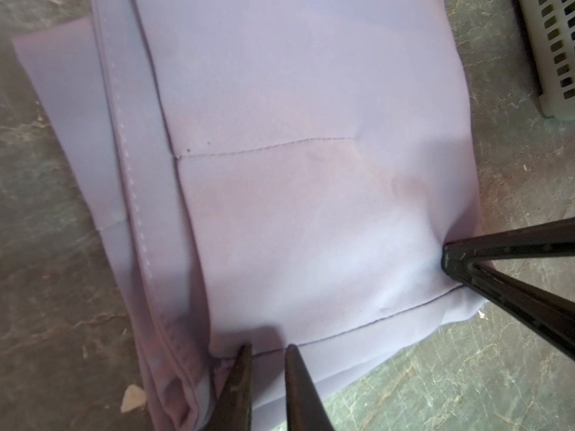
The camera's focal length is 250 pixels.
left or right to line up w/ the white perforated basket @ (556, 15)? I'd say right.
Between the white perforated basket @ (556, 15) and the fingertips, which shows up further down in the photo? In the photo, the fingertips appear further down.
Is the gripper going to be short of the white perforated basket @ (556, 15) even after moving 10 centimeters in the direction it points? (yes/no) yes
